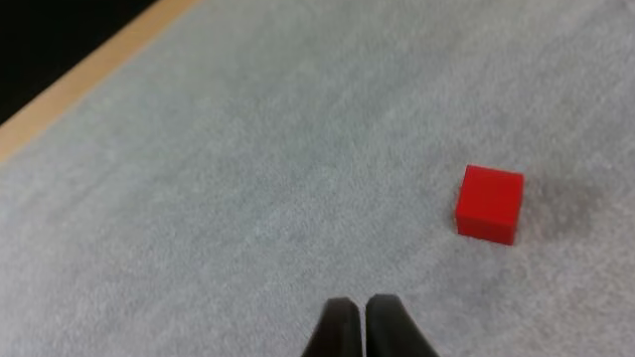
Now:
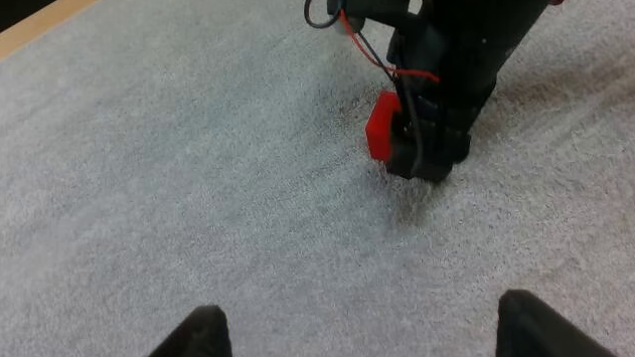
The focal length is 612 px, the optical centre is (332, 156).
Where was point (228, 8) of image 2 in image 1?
[277, 58]
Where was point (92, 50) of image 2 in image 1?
[138, 116]
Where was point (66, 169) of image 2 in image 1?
[132, 258]
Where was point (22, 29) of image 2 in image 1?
[59, 93]
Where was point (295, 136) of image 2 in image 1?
[370, 210]
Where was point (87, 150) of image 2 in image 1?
[150, 234]
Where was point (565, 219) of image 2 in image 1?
out of view
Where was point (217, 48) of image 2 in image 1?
[272, 107]
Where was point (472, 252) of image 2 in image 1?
[583, 345]
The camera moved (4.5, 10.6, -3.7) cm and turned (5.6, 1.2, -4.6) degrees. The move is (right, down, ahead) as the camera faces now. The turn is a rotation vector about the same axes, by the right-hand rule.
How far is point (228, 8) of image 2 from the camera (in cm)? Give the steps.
Match in image 1: (277, 58)
Lens distortion: small
With the camera's turn undone = (277, 58) rotated by (-5.6, -1.2, 4.6) degrees = (270, 114)
Disparity in y = 114 − 8 = 106 px
Pixels from centre = 114 − 156 = -42 px
Depth = (focal length × move down − pixels from centre × move ahead) / disparity = (612 × 10.6 − (-42) × (-3.7)) / 106 = (6487.2 − 155.4) / 106 = 6331.8 / 106 = 59.7 cm
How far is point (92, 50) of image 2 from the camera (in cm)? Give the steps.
Match in image 1: (138, 116)
Lens distortion: small
With the camera's turn undone = (138, 116) rotated by (-5.6, -1.2, 4.6) degrees = (126, 160)
Disparity in y = 160 − 50 = 110 px
Pixels from centre = 160 − 156 = 4 px
Depth = (focal length × move down − pixels from centre × move ahead) / disparity = (612 × 10.6 − 4 × (-3.7)) / 110 = (6487.2 − (-14.8)) / 110 = 6502 / 110 = 59.1 cm
